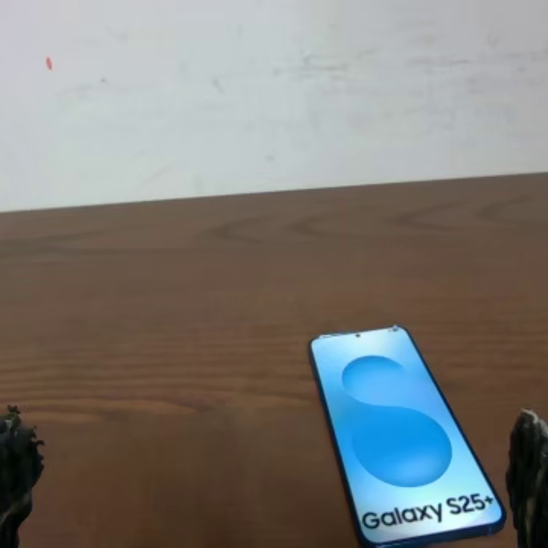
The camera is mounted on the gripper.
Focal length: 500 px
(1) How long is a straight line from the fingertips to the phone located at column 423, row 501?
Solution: 19.5 cm
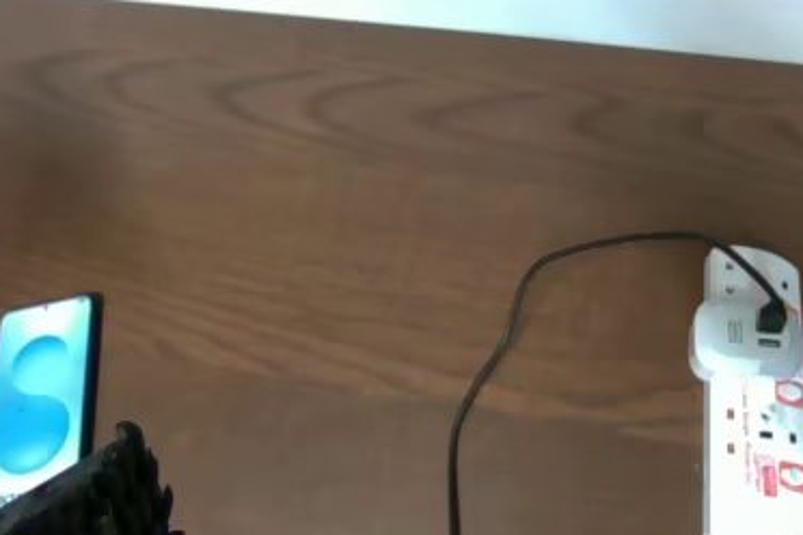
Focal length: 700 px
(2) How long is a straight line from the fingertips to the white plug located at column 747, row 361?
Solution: 39.0 cm
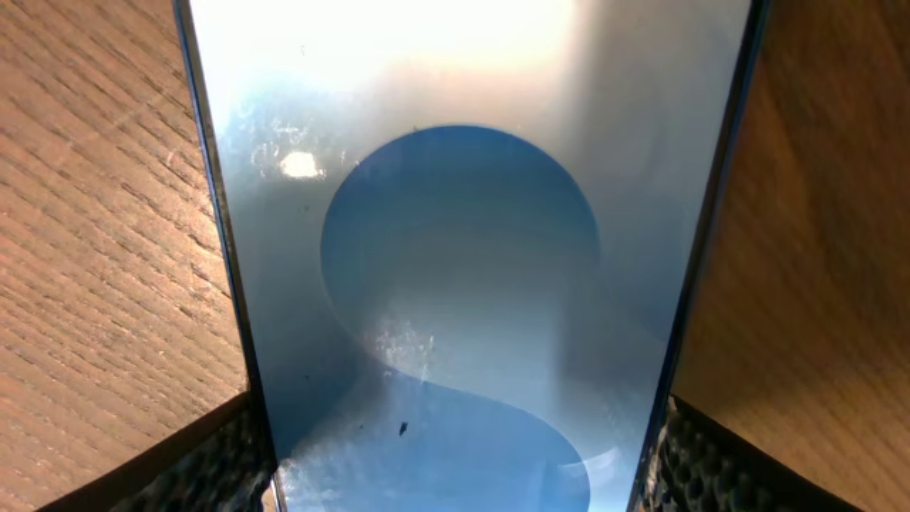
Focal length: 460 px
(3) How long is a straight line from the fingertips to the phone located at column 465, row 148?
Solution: 5.6 cm
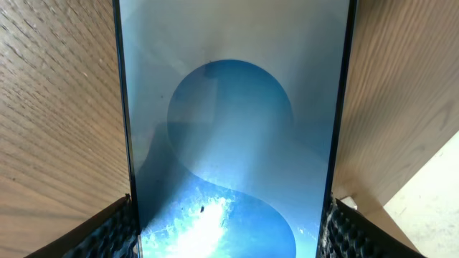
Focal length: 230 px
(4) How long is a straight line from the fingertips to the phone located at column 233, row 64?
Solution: 5.8 cm
